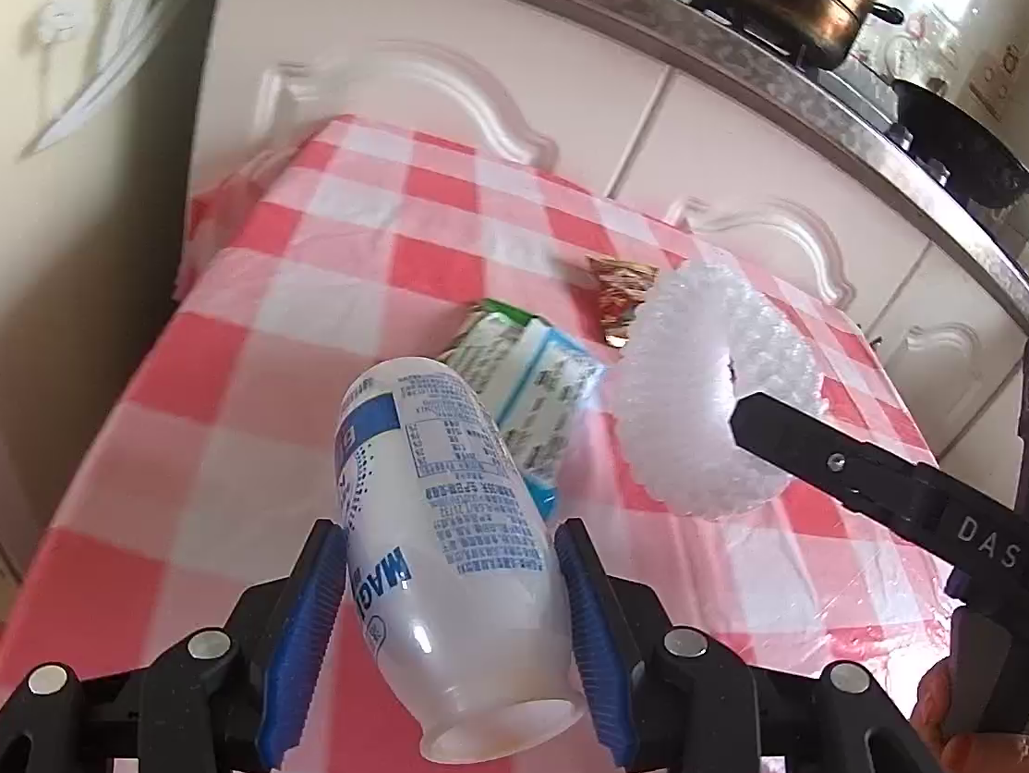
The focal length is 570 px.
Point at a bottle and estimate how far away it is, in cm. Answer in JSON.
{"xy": [459, 599], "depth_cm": 9.0}
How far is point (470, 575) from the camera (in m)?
0.09
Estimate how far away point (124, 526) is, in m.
0.15
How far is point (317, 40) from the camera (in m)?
0.41
